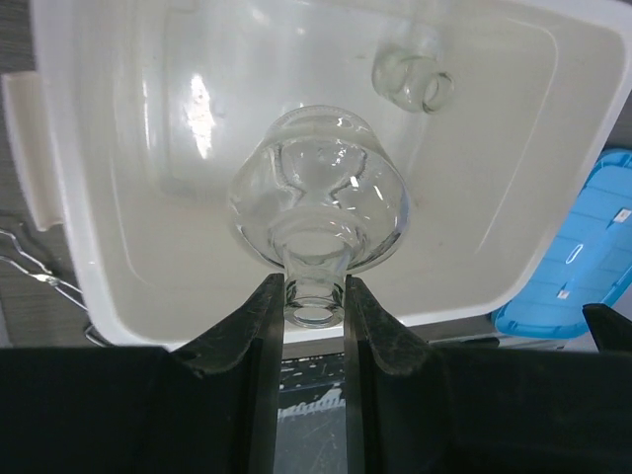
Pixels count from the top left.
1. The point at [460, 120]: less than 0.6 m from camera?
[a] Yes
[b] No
a
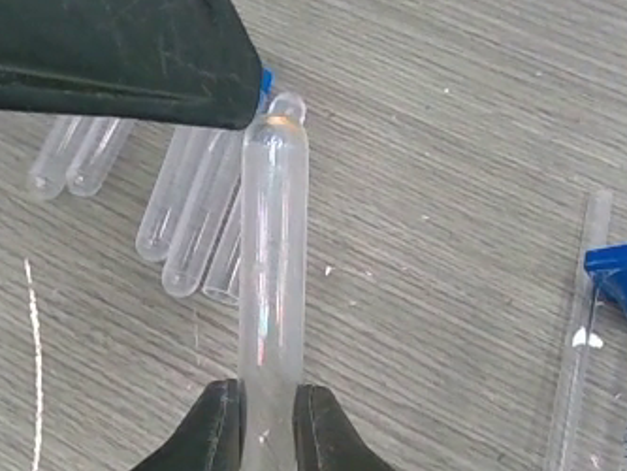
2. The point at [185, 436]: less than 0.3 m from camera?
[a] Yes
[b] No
a
